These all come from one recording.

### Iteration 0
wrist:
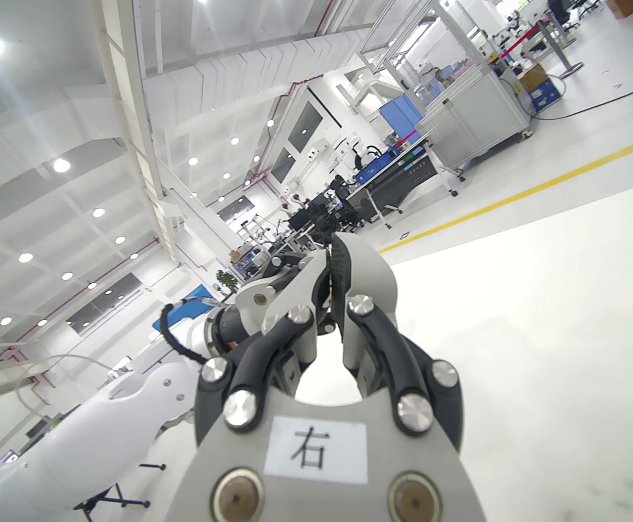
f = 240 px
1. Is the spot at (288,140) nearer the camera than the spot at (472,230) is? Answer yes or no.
no
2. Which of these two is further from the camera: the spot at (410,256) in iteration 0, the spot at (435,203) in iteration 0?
spot at (435,203) in iteration 0
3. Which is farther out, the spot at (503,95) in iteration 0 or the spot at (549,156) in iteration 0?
spot at (503,95) in iteration 0

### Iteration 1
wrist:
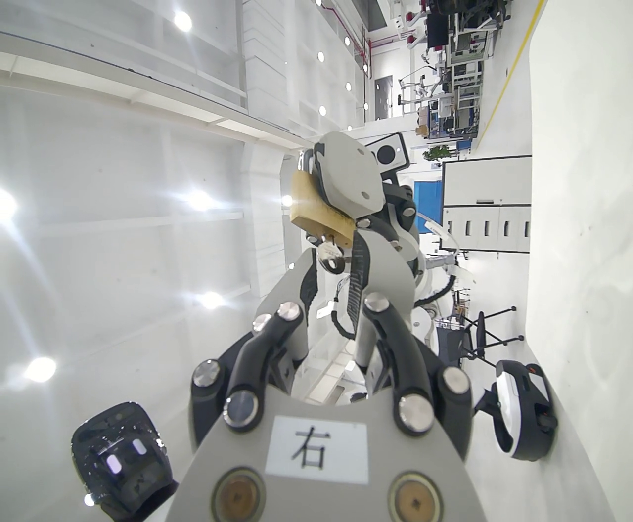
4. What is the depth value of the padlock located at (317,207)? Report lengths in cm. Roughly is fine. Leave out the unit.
15

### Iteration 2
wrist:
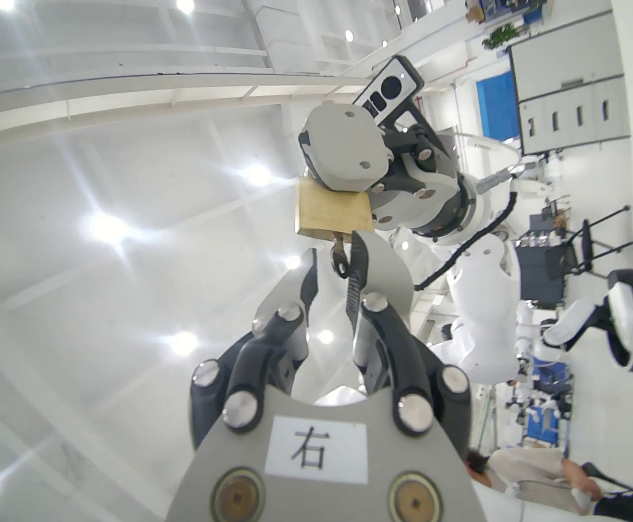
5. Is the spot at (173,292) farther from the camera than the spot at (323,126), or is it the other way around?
spot at (173,292)
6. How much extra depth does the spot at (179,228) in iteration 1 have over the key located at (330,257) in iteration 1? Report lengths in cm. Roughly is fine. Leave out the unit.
294
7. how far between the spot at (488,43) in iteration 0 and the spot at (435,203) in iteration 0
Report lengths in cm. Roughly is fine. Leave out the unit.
162
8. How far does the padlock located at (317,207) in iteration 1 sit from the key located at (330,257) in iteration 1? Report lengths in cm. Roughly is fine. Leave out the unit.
3
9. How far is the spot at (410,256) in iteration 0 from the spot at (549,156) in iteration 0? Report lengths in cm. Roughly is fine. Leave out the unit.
128
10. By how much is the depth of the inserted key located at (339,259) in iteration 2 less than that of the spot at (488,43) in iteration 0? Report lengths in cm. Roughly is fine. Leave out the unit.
201
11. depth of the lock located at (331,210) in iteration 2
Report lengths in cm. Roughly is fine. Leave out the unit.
15
